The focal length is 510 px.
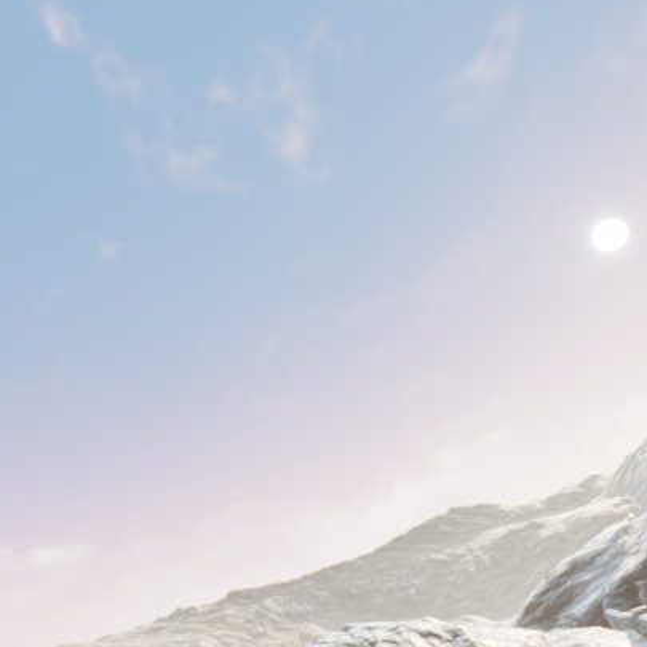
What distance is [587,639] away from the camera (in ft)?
69.6

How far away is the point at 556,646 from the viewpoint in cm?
2207

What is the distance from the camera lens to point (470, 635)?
2110 centimetres

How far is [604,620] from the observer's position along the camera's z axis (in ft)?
82.9

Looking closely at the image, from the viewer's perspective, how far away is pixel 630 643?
19359 mm

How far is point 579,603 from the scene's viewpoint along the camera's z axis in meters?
28.7

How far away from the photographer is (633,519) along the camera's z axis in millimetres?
32415

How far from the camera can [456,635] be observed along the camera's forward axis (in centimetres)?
2137
